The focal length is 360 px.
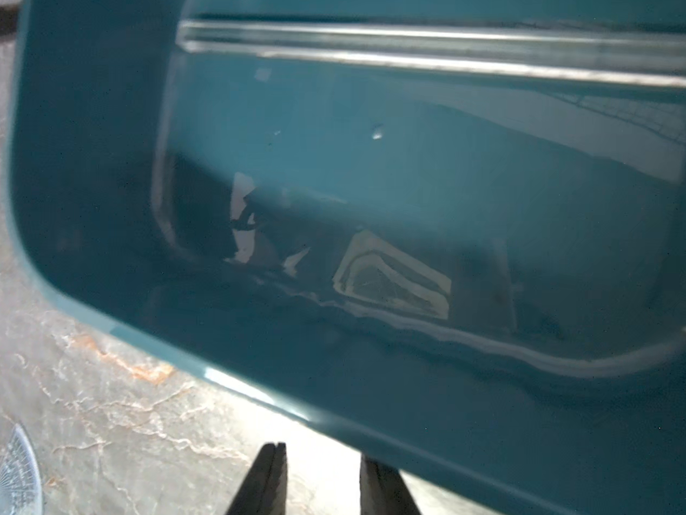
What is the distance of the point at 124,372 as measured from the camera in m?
0.196

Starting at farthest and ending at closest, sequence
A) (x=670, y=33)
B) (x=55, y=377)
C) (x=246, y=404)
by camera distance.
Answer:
(x=55, y=377) > (x=246, y=404) > (x=670, y=33)

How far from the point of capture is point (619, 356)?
114 millimetres

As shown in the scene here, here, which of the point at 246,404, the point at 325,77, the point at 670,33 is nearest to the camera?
the point at 670,33

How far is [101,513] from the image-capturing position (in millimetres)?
200

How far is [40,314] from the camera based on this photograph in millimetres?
223

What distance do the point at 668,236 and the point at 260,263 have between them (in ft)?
0.437

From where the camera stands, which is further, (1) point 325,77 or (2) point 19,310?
(2) point 19,310

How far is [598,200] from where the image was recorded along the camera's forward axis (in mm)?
115

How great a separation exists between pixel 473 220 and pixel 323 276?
0.057m

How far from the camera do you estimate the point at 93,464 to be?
203 mm

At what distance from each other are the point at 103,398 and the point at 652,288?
25.4cm

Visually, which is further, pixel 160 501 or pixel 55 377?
pixel 55 377

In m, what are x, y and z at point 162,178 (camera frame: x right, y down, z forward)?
(-0.085, -0.034, 0.164)

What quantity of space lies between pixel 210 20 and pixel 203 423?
17.5cm

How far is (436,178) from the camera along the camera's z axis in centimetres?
12.9

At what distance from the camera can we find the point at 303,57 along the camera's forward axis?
0.142 meters

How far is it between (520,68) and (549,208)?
0.138 feet

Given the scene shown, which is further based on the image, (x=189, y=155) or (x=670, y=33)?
(x=189, y=155)

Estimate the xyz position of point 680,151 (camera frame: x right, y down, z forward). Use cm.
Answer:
(9.3, -2.7, 10.8)

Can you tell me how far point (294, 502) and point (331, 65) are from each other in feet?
0.563

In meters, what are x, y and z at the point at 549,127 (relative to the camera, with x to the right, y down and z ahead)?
(0.063, -0.037, 0.118)

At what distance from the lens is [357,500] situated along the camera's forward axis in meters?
0.152
